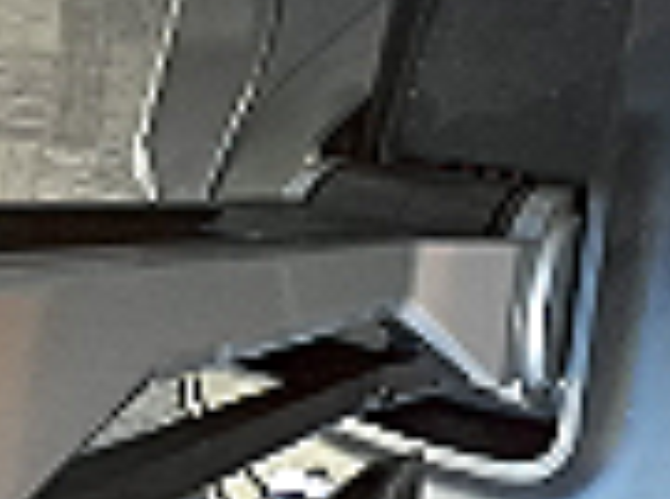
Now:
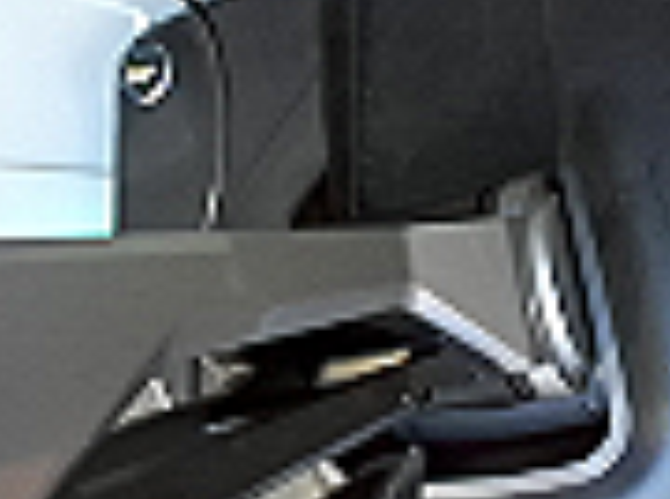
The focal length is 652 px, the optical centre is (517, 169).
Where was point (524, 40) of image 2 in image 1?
[602, 34]
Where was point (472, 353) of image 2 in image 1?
[446, 363]
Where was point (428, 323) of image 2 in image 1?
[413, 333]
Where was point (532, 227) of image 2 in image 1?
[544, 249]
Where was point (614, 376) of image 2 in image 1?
[572, 403]
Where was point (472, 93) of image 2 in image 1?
[533, 69]
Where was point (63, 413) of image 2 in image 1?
[46, 444]
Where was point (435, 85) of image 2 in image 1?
[500, 47]
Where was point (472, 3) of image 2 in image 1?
out of view
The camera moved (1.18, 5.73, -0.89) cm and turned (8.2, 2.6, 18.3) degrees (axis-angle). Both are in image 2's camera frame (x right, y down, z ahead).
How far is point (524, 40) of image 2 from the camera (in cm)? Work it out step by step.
In image 1: (602, 34)
Lens distortion: small
Without the rotation = (602, 34) rotated by (-8.2, -2.6, -18.3) degrees = (540, 113)
Parallax in y = 113 - 40 = 73 px
Pixels from centre = 113 - 169 = -56 px
Depth = (focal length × move down - pixels from centre × move ahead) / parallax = (652 × 5.73 - (-56) × (-0.89)) / 73 = (3735.96 - 49.84) / 73 = 3686.12 / 73 = 50.5 cm
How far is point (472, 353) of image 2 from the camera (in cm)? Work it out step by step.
In image 1: (446, 363)
Lens distortion: small
Without the rotation = (446, 363) rotated by (-8.2, -2.6, -18.3) degrees = (495, 488)
Parallax in y = 488 - 353 = 135 px
Pixels from centre = 488 - 169 = 319 px
Depth = (focal length × move down - pixels from centre × move ahead) / parallax = (652 × 5.73 - 319 × (-0.89)) / 135 = (3735.96 - (-283.91)) / 135 = 4019.87 / 135 = 29.8 cm
